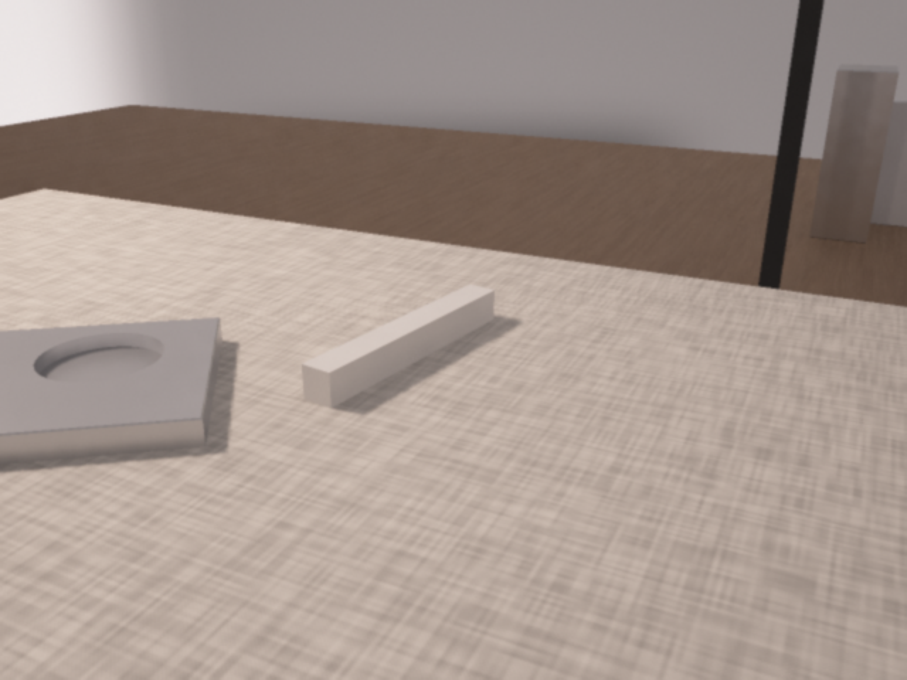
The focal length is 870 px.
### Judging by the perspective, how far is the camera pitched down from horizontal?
Approximately 23 degrees

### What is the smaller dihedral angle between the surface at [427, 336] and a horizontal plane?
Approximately 90 degrees

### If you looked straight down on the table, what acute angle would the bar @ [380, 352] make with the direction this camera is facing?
Approximately 35 degrees

